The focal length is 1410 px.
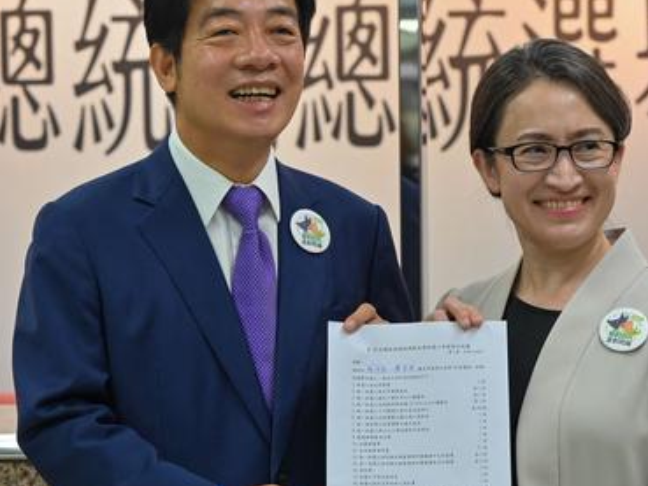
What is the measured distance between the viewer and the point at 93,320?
5.20 feet

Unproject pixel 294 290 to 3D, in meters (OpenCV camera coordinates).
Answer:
(-0.03, 0.06, 1.66)

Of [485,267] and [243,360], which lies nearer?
[243,360]

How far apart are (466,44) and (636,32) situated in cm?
53

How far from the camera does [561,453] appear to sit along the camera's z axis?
151cm

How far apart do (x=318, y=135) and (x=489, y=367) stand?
289 centimetres

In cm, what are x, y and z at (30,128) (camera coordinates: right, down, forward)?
(-93, -36, 452)

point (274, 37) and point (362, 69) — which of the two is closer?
point (274, 37)

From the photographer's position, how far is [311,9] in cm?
178

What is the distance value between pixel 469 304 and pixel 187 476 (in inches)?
16.5

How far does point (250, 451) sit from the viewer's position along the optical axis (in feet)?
5.27

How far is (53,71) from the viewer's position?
4509mm

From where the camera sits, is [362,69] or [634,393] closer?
[634,393]

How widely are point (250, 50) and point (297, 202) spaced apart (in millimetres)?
210

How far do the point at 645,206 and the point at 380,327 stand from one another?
119 inches

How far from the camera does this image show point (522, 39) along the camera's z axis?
4.36 meters

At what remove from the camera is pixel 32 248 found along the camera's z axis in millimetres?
1633

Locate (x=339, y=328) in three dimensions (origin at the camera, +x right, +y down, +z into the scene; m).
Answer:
(0.02, 0.10, 1.60)

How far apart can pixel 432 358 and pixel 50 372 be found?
420 mm

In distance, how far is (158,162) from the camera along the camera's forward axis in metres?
1.72

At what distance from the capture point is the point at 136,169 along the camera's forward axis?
1731 millimetres
